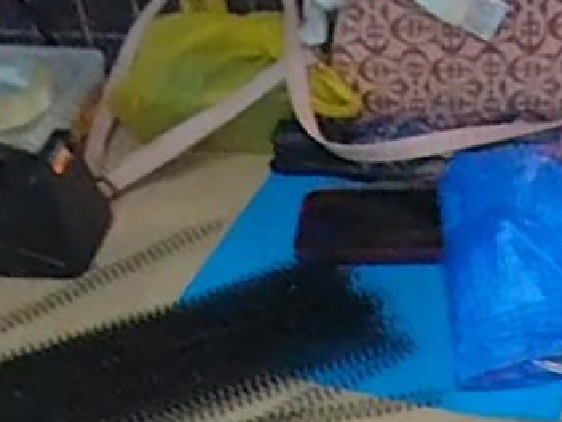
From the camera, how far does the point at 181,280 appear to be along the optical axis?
737 mm

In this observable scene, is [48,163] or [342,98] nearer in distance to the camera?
[48,163]

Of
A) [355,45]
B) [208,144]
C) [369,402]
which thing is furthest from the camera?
[208,144]

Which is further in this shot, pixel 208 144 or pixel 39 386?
pixel 208 144

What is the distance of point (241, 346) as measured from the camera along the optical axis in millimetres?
680

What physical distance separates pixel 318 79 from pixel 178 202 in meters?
0.16

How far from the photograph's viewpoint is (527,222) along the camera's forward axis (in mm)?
624

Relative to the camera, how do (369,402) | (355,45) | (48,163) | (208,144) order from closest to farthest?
(369,402) < (48,163) < (355,45) < (208,144)

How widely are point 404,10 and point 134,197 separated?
0.928ft

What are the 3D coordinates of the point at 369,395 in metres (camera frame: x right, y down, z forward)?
(0.057, 0.120, 0.626)

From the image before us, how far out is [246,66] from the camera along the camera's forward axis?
867 mm

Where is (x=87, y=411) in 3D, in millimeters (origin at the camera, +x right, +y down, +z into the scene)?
(-128, 133, 648)

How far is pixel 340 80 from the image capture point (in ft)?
2.77

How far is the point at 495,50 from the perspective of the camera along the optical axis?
79.8 cm

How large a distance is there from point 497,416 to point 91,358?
0.28m

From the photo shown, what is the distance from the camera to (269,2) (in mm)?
928

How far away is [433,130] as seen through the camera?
0.79 metres

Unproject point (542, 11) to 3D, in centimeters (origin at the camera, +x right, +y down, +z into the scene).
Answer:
(20.6, -15.7, 77.3)

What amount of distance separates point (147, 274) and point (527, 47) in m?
0.35

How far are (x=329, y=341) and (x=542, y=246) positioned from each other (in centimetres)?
16.1

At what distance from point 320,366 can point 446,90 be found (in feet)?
0.94

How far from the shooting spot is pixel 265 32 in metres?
0.84

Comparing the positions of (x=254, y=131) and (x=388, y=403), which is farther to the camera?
(x=254, y=131)
